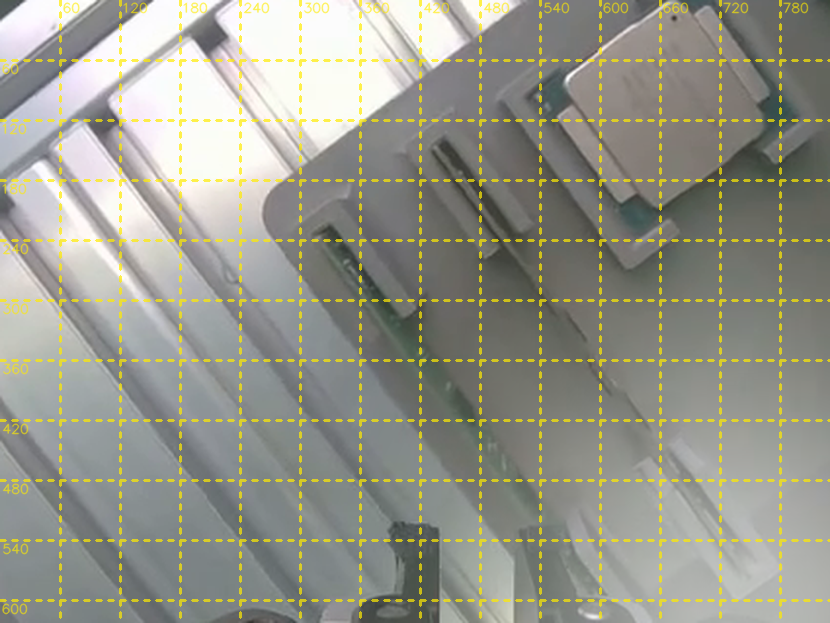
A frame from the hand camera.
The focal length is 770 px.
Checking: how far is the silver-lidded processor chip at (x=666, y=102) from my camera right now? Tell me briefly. Maybe 198 mm.
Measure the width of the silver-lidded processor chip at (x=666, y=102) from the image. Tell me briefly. Best guess: 38 mm.
